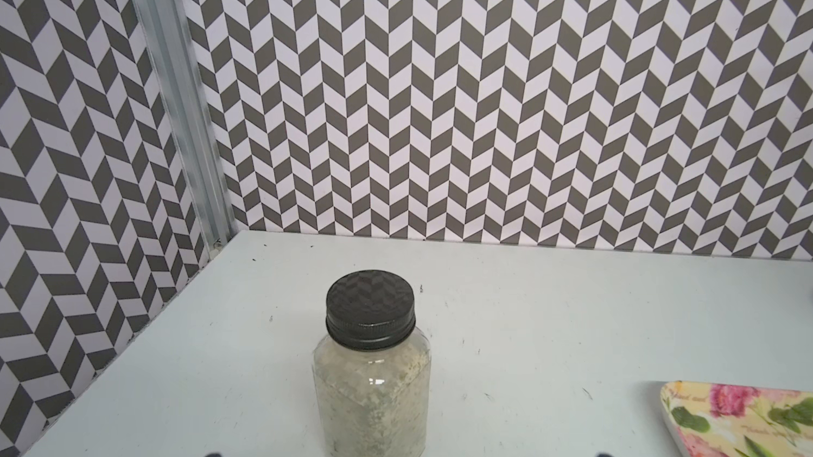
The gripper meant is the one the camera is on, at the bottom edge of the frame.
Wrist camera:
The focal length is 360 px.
- From the jaws, how far left or right is the floral tray at 782,452 in cm?
- 25.3 centimetres to the right
- Give the along-axis distance from the fingertip plane to the floral tray at 782,452. [cm]
- 8.6 centimetres
